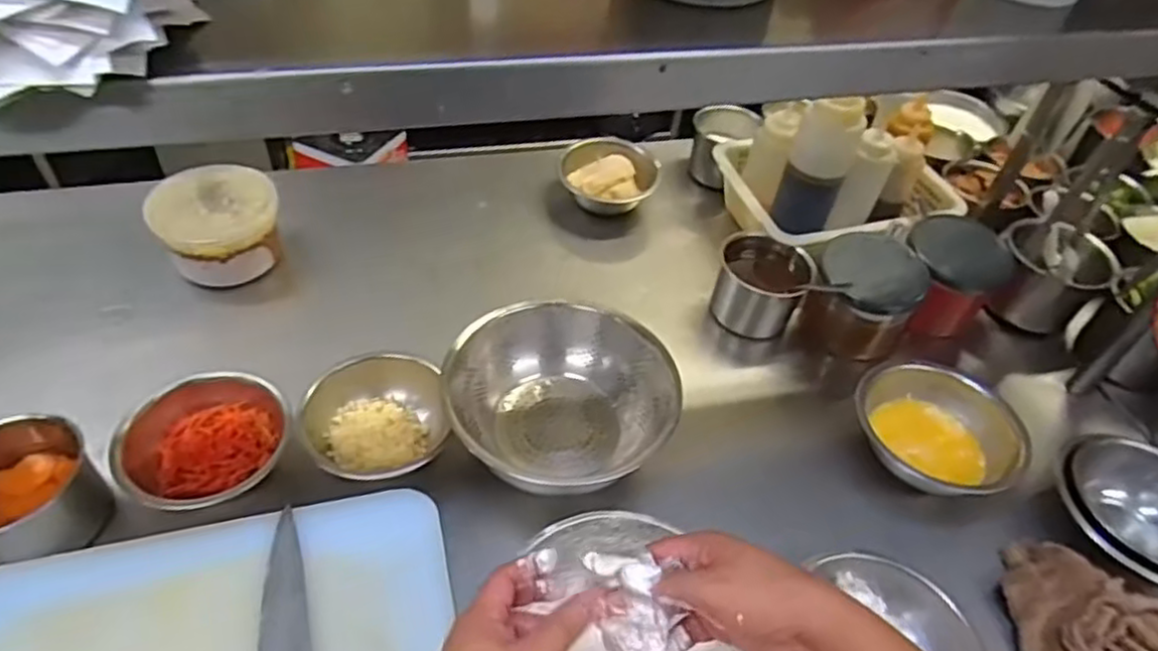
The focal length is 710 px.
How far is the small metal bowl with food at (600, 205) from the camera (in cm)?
109.0
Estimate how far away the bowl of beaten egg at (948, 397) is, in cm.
78.0
